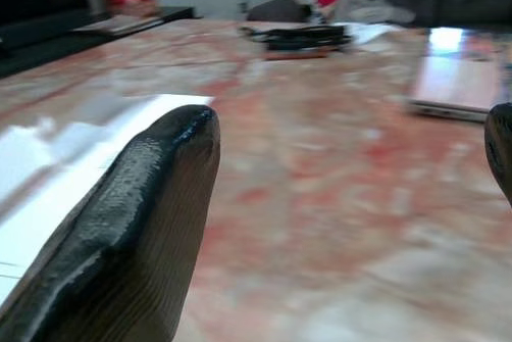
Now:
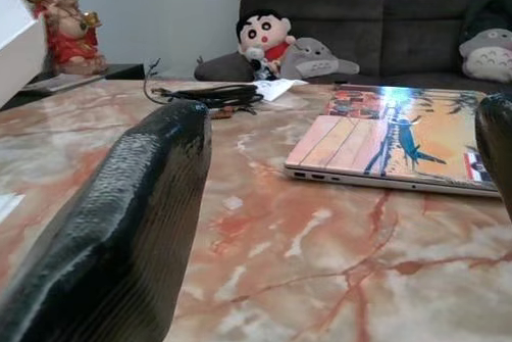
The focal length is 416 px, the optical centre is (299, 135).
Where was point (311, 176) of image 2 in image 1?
[439, 112]
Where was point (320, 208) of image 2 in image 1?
[457, 141]
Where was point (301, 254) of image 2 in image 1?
[457, 180]
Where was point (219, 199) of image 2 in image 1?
[354, 130]
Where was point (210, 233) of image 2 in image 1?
[358, 159]
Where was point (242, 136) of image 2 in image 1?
[347, 74]
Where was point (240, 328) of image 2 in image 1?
[426, 238]
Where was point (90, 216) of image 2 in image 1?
on the gripper
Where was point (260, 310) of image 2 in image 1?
[441, 225]
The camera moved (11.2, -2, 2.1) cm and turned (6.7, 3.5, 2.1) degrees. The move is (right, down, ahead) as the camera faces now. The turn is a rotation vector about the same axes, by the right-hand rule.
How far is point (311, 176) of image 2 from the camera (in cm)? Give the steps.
Match in image 1: (439, 112)
Lens distortion: small
With the camera's turn undone = (439, 112) rotated by (-6.7, -3.5, -2.1) degrees = (411, 156)
Disparity in x = 411 - 311 = 100 px
Pixels from centre = 411 - 299 = 112 px
Depth = (focal length · move right - pixels from centre · move ahead) / disparity = (416 · 11.2 - 112 · 2.1) / 100 = (4659.2 - 235.2) / 100 = 4424 / 100 = 44.2 cm
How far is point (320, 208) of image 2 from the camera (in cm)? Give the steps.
Match in image 1: (457, 141)
Lens distortion: small
With the camera's turn undone = (457, 141) rotated by (-6.7, -3.5, -2.1) degrees = (431, 184)
Disparity in x = 431 - 320 = 111 px
Pixels from centre = 431 - 299 = 132 px
Depth = (focal length · move right - pixels from centre · move ahead) / disparity = (416 · 11.2 - 132 · 2.1) / 111 = (4659.2 - 277.2) / 111 = 4382 / 111 = 39.5 cm
